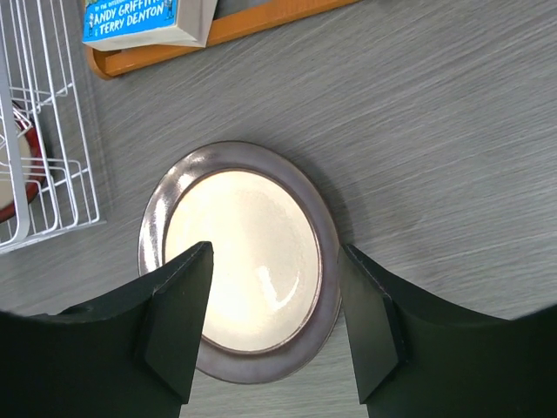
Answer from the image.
Prompt: Where along the depth axis is the point at (200, 163), counting from the camera?
1) 18 in 2) 13 in 3) 26 in
Response: 2

Prompt: Give the depth of the point at (320, 95) relative to the camera.
1) 27 in 2) 18 in 3) 12 in
Response: 3

Prompt: What's the range from the camera to the point at (237, 315)?
1) 27 in 2) 12 in
Response: 2

Prompt: If I'm looking through this camera, how far away is the point at (118, 50)?
1) 7 in 2) 15 in
Response: 2

Prompt: Answer this for the image: the point at (207, 131) closer to the camera than the point at (339, 401)?
1) No 2) Yes
Response: 1

Prompt: From where this photo was taken, how far away is the point at (321, 58)?
1) 5 in 2) 4 in 3) 8 in 4) 12 in
Response: 4

Prompt: What's the as-the-crow-flies distance from the point at (320, 95) to the point at (207, 131)?
1) 2 in 2) 5 in
Response: 2

Prompt: Distance, the point at (200, 163) to the point at (237, 315)?
1) 6 in 2) 4 in
Response: 1

